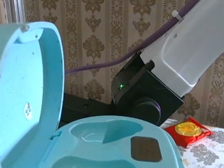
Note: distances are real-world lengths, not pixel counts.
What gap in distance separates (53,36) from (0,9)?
0.818m

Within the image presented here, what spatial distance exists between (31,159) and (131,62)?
10.24 inches

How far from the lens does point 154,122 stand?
0.929ft

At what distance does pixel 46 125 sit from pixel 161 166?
0.045 metres

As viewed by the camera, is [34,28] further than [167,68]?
No

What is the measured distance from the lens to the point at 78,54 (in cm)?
84.3

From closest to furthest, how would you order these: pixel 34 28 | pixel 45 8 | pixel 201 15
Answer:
pixel 34 28 → pixel 201 15 → pixel 45 8

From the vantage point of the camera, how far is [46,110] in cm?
9.9

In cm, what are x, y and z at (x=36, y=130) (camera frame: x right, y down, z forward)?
(-2.6, 1.6, 9.3)

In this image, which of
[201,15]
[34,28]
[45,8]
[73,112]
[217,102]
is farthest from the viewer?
[45,8]

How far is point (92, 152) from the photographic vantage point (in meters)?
0.076

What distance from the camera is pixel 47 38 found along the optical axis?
8.9 cm

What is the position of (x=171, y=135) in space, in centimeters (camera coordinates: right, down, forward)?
(13.9, 11.9, 64.8)

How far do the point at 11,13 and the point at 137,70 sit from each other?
0.658m

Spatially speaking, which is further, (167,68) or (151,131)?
(167,68)

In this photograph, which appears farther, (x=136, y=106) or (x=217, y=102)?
(x=217, y=102)

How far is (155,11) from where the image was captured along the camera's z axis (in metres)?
0.717

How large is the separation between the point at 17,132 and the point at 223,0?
0.251 m

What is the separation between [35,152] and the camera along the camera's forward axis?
0.272 ft

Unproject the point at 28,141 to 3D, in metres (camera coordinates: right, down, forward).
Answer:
(-0.026, 0.018, 0.086)

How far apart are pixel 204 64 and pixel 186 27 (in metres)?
0.044

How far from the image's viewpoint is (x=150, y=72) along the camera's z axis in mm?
283

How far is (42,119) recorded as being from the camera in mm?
97
